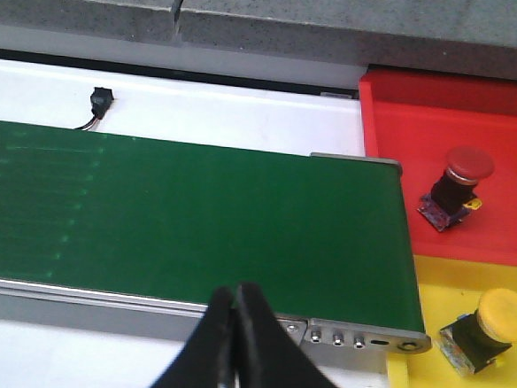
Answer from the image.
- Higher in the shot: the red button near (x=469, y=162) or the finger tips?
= the red button near (x=469, y=162)
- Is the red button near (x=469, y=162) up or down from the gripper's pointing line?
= down
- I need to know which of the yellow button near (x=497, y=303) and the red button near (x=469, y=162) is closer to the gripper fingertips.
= yellow button
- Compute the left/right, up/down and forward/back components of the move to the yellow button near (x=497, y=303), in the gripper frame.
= right by 17.2 cm; down by 9.5 cm; forward by 15.3 cm
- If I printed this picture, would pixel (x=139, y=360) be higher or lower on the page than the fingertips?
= lower
